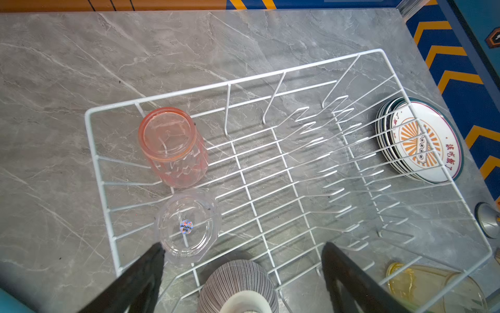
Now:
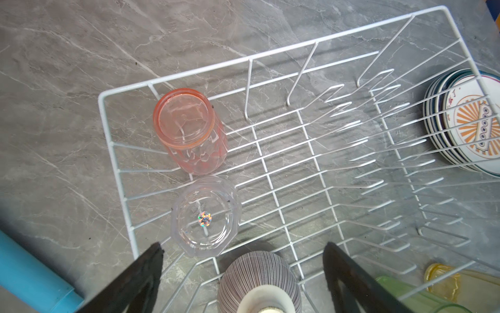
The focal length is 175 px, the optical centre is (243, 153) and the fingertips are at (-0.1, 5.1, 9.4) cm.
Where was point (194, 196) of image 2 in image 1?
[177, 206]
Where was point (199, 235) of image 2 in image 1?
[180, 246]
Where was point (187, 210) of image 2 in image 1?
[169, 219]
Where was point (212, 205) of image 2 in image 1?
[194, 213]
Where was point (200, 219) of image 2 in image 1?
[181, 229]
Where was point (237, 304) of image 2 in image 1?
[217, 311]
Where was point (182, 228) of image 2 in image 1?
[165, 237]
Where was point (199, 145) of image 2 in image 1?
[181, 158]
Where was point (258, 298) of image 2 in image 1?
[238, 304]
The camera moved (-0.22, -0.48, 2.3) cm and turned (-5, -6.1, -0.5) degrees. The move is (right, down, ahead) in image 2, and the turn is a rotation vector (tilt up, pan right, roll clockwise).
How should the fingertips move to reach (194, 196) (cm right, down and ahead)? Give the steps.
In image 1: (177, 206)
Lens distortion: small
With the camera's turn undone = (177, 206) rotated by (5, 6.1, 0.5) degrees = (198, 188)
Shift in y = 188 − 196 = -8 px, too small to triangulate
Depth by eye ≈ 17.2 cm
Right of the camera ≈ -4.8 cm
Down from the camera ≈ 4.0 cm
Offset = (right, down, depth) − fingertips = (-4.8, 4.0, 17.2) − (-0.1, 5.1, 9.4) = (-4.7, -1.1, 7.8) cm
Between the fingers? no
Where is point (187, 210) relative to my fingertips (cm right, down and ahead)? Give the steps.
In image 1: (169, 219)
Lens distortion: small
With the camera's turn undone = (169, 219) rotated by (5, 6.1, 0.5) degrees = (191, 199)
Shift in y = 199 − 210 = -11 px
Pixels from centre = 199 − 153 = 46 px
Depth = (focal length × move down − pixels from centre × move ahead) ÷ shift = (175 × (-0.48) − 46 × 2.3) ÷ (-11) = (-84 − 105.8) ÷ (-11) = -189.8 ÷ (-11) = 17.3 cm
Right of the camera ≈ -5.6 cm
Down from the camera ≈ 5.2 cm
Offset = (right, down, depth) − fingertips = (-5.6, 5.2, 17.3) − (-0.1, 5.1, 9.4) = (-5.5, 0.1, 7.9) cm
Between the fingers? no
